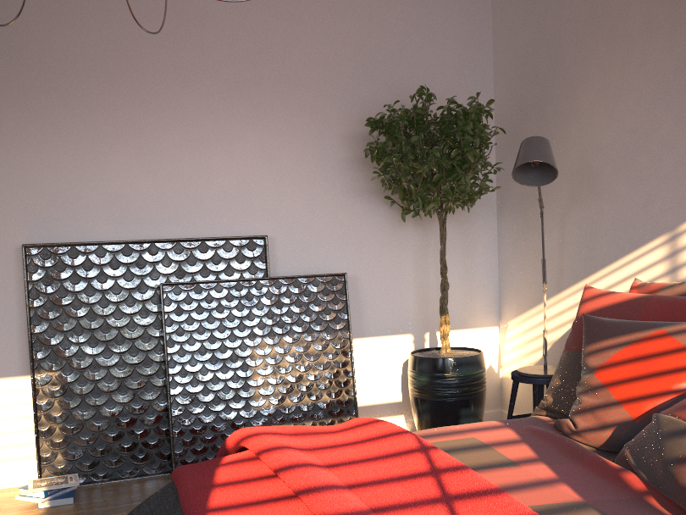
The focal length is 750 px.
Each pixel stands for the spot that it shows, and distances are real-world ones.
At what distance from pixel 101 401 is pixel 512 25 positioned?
10.3ft

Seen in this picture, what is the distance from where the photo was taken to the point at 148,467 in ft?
12.8

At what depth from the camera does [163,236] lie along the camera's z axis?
4.06m

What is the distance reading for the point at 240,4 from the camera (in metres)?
4.19

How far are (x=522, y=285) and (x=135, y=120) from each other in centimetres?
238

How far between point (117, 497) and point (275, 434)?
68.6 inches

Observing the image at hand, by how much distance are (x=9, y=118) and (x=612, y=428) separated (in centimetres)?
318

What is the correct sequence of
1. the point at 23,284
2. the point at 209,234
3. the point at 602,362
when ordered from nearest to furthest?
the point at 602,362, the point at 23,284, the point at 209,234

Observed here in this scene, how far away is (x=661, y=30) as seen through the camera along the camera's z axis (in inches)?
131

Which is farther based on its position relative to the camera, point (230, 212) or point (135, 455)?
point (230, 212)

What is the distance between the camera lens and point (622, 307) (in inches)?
110

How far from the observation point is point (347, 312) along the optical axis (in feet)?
13.8

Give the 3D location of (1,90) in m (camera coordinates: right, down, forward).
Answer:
(-1.70, -0.83, 3.81)

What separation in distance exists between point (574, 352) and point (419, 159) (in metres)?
1.55

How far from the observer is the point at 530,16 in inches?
169

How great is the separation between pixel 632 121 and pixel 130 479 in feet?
10.0

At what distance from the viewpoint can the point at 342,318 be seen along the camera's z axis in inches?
165

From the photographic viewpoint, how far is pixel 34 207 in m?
3.86

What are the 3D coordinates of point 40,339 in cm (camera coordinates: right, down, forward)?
(-152, 41, 377)

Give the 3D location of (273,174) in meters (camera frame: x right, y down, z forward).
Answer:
(-0.39, -0.46, 4.26)

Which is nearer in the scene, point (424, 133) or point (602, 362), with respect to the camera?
point (602, 362)

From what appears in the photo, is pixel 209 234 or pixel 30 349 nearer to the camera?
pixel 30 349

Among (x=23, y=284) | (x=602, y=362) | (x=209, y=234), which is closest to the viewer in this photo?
(x=602, y=362)
